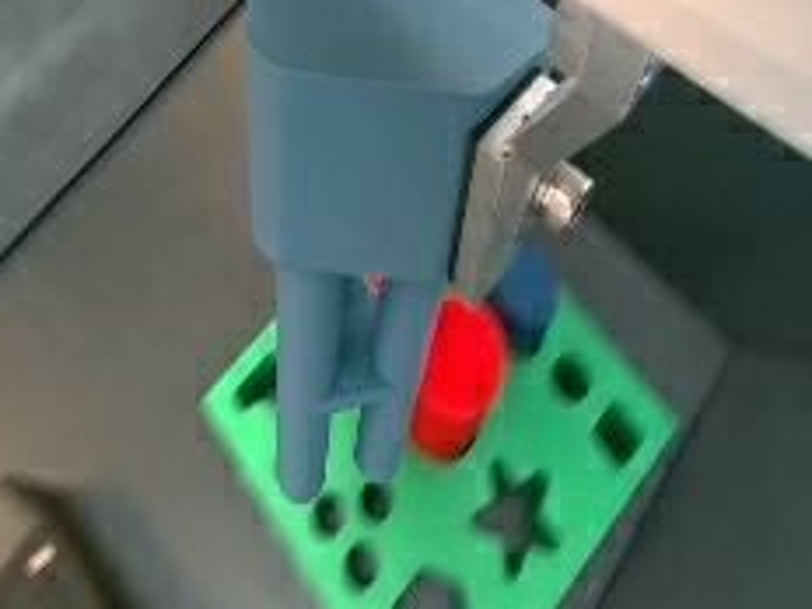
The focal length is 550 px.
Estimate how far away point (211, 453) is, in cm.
42.4
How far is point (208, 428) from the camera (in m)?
0.429
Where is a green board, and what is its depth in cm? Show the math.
Position in the image: (575, 428)
Endpoints: (299, 566), (628, 366)
Size in the image = √((628 − 299)² + (566 − 366)²) = 385 px
True size ≈ 24.3 cm
Distance = focal length × true size / size in the image = 550 × 24.3 / 385 = 34.7 cm
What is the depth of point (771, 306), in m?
0.376
